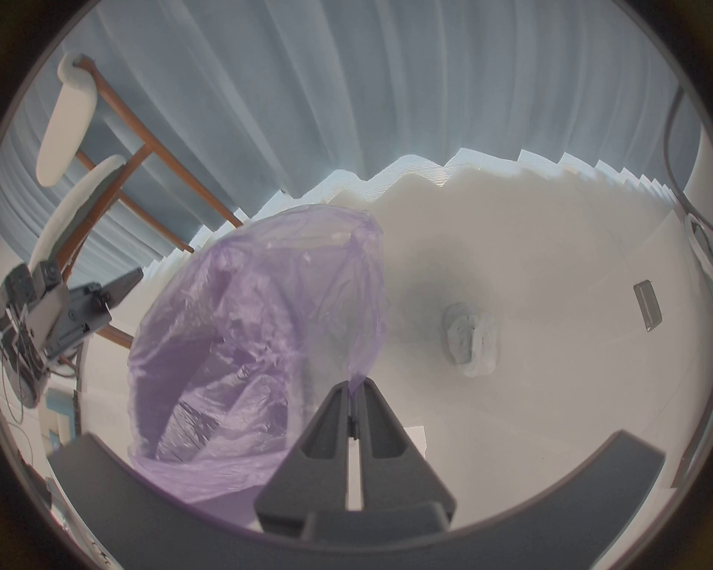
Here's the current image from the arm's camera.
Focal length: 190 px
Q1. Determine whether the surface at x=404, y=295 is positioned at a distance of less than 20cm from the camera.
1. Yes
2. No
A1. 2. No

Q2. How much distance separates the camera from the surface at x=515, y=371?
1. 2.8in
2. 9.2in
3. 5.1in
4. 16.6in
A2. 2. 9.2in

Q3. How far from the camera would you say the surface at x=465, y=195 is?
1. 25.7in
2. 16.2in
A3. 2. 16.2in

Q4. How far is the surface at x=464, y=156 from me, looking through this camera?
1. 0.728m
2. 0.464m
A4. 2. 0.464m

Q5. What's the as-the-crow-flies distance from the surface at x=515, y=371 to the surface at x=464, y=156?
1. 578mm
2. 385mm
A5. 1. 578mm

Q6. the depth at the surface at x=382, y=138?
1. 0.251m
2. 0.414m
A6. 2. 0.414m

